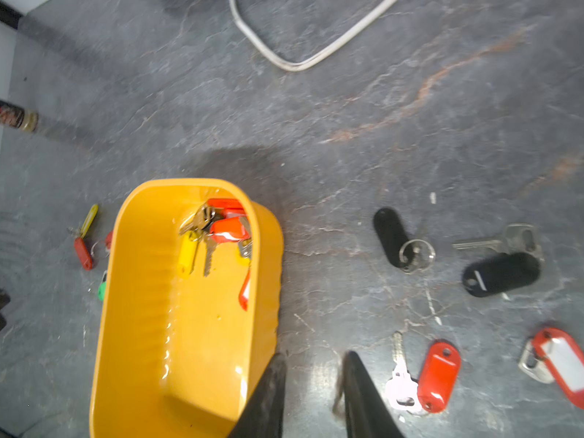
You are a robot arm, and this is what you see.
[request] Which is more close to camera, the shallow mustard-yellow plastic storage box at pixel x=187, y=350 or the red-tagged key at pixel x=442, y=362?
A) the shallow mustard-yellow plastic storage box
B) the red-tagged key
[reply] B) the red-tagged key
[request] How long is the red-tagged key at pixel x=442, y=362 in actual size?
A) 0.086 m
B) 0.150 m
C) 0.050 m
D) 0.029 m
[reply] C) 0.050 m
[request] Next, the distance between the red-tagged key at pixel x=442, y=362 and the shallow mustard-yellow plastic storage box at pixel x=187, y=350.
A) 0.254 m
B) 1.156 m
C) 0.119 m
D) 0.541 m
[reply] A) 0.254 m
